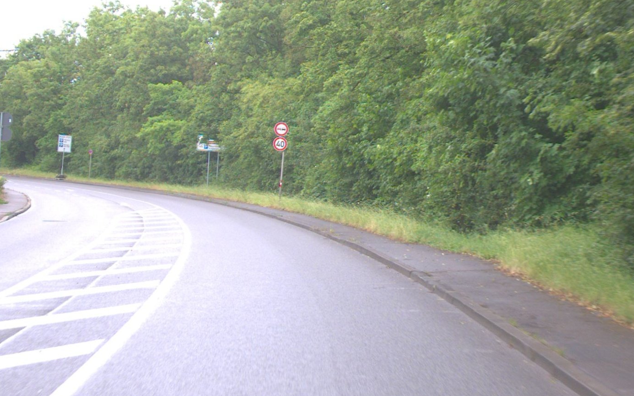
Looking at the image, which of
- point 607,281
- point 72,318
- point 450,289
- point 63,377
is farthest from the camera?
point 450,289

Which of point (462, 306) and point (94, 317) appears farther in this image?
point (462, 306)

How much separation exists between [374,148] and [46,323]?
3539cm

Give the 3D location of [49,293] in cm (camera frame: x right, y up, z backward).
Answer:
(-344, -121, -2032)

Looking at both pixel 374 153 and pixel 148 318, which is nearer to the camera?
pixel 148 318

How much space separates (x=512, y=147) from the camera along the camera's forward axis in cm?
2961

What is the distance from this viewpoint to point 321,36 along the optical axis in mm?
78208

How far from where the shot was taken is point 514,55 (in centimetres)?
3020

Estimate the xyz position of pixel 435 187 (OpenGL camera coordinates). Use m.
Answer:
(3.38, 0.29, -44.95)

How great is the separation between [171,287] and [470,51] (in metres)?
10.2

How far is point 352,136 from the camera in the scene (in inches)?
2269

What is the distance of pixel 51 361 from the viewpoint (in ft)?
43.3

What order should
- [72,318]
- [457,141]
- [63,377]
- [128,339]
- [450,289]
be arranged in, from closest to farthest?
[63,377] → [128,339] → [72,318] → [450,289] → [457,141]

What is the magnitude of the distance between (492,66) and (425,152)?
16.5m

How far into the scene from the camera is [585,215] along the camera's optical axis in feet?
95.1

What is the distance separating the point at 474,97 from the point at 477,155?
13.3 feet

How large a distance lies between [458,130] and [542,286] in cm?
1556

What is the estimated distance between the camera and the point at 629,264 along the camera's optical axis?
1905 centimetres

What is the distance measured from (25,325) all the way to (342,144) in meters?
43.2

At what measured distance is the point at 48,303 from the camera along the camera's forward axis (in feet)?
61.8

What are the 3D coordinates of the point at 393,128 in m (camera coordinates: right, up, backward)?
(2.50, 2.27, -51.42)

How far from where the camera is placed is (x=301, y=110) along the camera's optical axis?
7998cm

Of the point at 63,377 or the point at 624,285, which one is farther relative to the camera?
the point at 624,285
